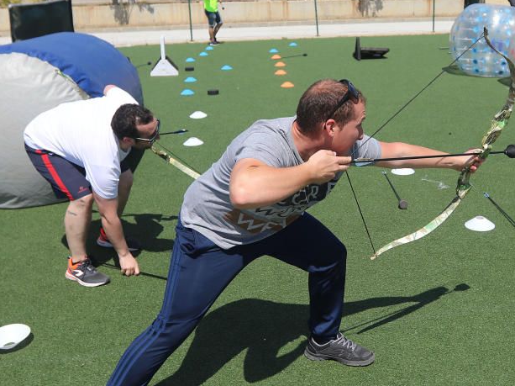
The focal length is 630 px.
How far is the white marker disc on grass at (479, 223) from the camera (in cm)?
549.2
